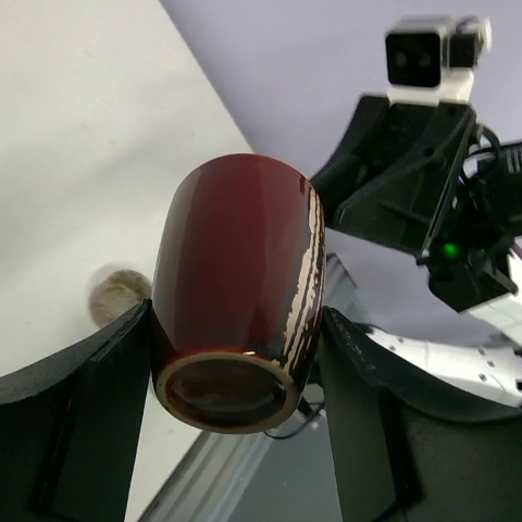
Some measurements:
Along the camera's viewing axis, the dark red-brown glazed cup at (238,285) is 118 mm out.
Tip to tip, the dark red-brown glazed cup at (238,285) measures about 95 mm.
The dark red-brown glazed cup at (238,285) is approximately 52 mm in width.
